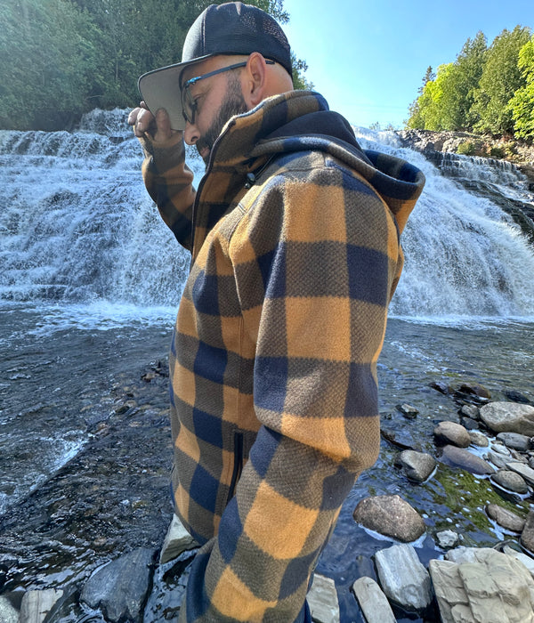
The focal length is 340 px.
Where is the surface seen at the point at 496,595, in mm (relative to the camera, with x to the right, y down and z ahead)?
(1051, 1304, 1558)

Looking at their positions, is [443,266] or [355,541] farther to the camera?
[443,266]

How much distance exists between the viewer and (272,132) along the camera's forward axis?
936 mm

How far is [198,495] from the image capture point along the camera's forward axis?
44.5 inches

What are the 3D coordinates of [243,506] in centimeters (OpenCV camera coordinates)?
(-5, 41, 70)

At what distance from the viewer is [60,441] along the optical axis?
2939 mm

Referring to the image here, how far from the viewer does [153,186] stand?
6.31 feet

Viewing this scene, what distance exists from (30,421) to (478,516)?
3871 mm

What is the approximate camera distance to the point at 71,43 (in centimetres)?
1823

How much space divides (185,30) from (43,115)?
37.1ft

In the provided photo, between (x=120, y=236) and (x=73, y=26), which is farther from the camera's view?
(x=73, y=26)

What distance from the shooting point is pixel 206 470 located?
3.61 ft

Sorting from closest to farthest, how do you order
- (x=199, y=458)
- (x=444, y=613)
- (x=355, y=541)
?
(x=199, y=458)
(x=444, y=613)
(x=355, y=541)

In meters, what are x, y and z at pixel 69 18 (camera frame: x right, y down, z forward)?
(-10.57, -15.73, 18.22)

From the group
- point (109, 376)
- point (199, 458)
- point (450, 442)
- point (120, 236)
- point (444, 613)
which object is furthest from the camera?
point (120, 236)

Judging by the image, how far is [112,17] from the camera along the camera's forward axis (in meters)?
21.3

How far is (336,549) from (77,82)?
2452 cm

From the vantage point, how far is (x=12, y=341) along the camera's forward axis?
5414mm

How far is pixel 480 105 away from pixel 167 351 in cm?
3761

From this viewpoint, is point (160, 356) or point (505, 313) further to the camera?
point (505, 313)

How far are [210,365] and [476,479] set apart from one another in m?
2.84

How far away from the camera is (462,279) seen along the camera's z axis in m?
10.0

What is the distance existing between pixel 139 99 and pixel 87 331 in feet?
74.9
